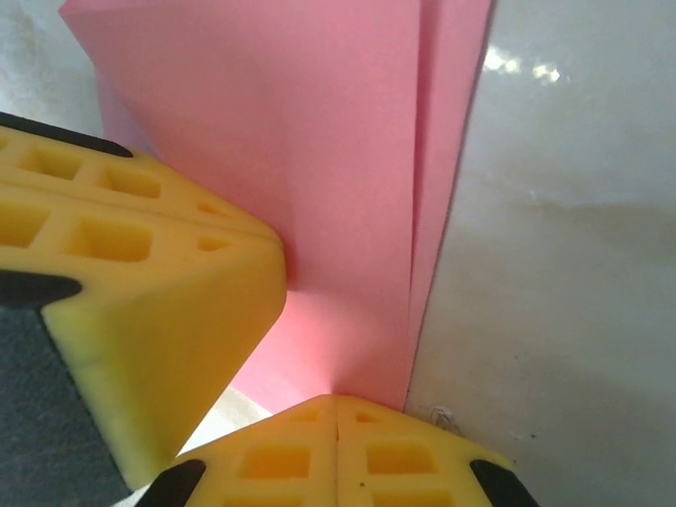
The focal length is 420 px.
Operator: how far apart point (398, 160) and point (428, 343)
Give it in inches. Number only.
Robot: 1.2
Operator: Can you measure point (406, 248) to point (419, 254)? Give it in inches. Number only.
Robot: 0.1
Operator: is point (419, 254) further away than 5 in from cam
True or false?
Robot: False.
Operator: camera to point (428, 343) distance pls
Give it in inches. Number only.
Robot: 2.8
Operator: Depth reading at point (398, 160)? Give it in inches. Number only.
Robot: 2.4
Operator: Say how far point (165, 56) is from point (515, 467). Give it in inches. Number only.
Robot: 3.9
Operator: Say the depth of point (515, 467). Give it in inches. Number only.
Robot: 2.8
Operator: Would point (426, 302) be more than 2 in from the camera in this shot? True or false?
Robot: True.
